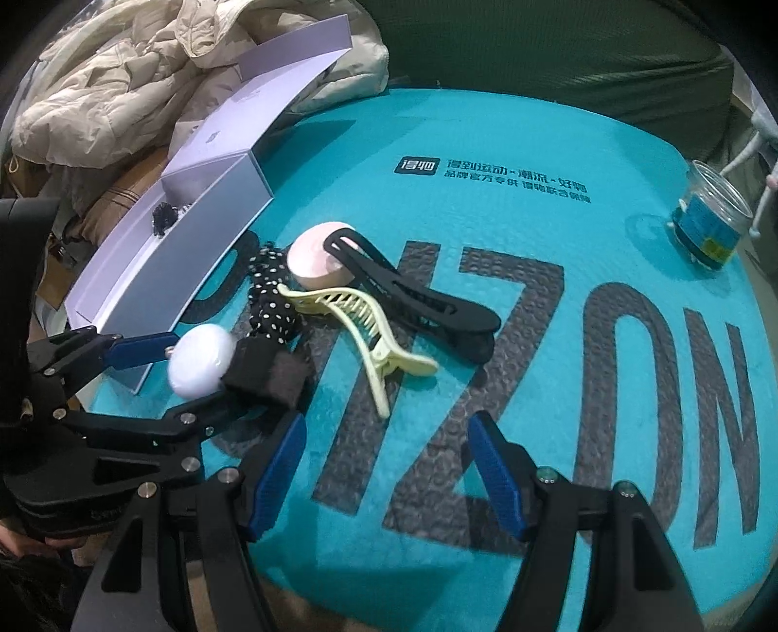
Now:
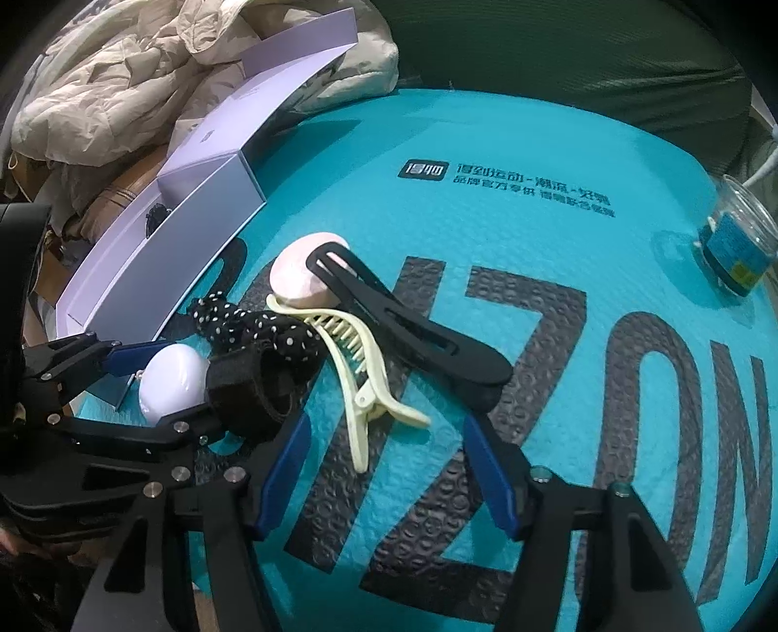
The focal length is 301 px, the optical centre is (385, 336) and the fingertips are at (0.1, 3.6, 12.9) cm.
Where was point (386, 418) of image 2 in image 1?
[397, 373]
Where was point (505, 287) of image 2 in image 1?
[492, 263]
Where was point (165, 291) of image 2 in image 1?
[182, 282]
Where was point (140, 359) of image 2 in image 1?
[150, 349]
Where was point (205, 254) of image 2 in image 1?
[219, 246]
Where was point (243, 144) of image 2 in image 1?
[253, 144]
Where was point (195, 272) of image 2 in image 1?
[210, 263]
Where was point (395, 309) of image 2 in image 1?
[401, 282]
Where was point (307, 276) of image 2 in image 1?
[323, 257]
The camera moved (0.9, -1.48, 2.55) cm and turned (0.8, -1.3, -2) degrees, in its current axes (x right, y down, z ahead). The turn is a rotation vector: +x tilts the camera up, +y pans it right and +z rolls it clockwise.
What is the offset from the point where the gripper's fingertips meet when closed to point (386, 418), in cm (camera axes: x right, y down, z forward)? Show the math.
In image 1: (397, 373)
Lens distortion: small
Without the rotation = (397, 373) rotated by (-0.8, 1.3, 2) degrees = (402, 378)
Parallax in y = 378 − 418 = -40 px
Pixels from centre = 378 − 336 = 42 px
Depth = (focal length × move down − pixels from centre × move ahead) / parallax = (301 × (-1.48) − 42 × 2.55) / (-40) = (-445.48 − 107.1) / (-40) = -552.58 / (-40) = 13.8 cm
Right of the camera = (x − centre x) × depth / focal length = (386 − 385) × 13.8 / 301 = 0.0 cm
Down from the camera = (y − centre y) × depth / focal length = (418 − 336) × 13.8 / 301 = 3.8 cm
From the fingertips = (right, down, depth) − fingertips = (0.0, 3.8, 13.8) − (0.1, 3.6, 12.9) = (-0.1, 0.2, 0.9) cm
Between the fingers? maybe
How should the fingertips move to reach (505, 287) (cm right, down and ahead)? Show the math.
In image 1: (492, 263)
Lens distortion: too large to triangulate
Depth ≈ 15.7 cm
Right of the camera ≈ 6.7 cm
Down from the camera ≈ -2.8 cm
From the fingertips = (right, down, depth) − fingertips = (6.7, -2.8, 15.7) − (0.1, 3.6, 12.9) = (6.6, -6.4, 2.8) cm
Between the fingers? no
